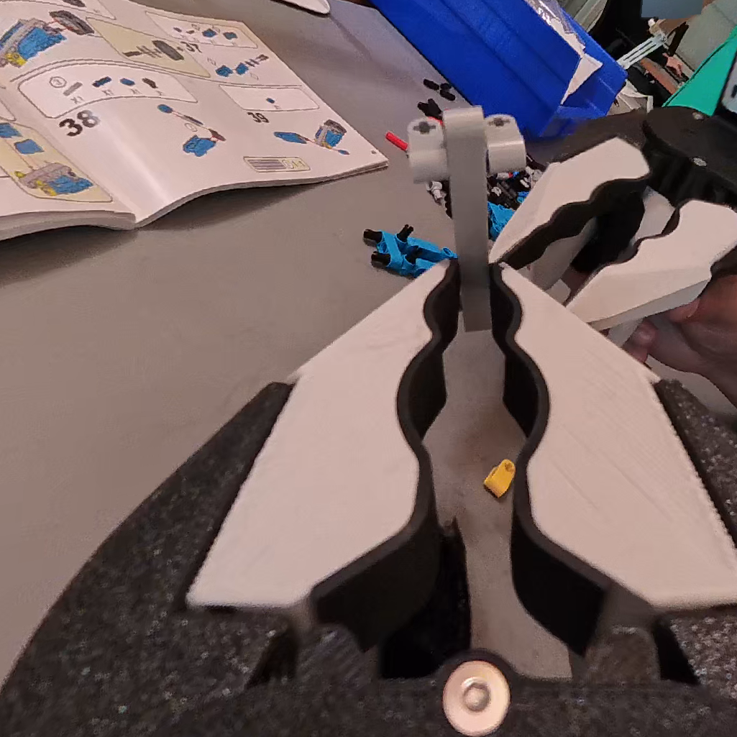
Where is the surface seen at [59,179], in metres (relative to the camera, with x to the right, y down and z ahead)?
(-0.094, -0.063, 0.207)

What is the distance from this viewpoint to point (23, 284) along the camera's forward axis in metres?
0.193

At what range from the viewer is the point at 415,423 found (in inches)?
3.94

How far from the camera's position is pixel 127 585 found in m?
0.074

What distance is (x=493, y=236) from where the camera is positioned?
0.369 m

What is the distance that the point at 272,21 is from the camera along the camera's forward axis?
0.405 metres

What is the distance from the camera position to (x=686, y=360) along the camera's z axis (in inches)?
12.96

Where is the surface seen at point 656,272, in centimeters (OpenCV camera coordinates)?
(9.6, -3.2, 17.2)

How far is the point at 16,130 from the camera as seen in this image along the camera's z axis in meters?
0.212

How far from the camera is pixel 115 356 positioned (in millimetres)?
192

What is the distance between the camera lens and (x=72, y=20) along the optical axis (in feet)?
0.844

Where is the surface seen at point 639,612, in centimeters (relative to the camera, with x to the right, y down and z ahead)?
(3.0, 2.7, 6.1)
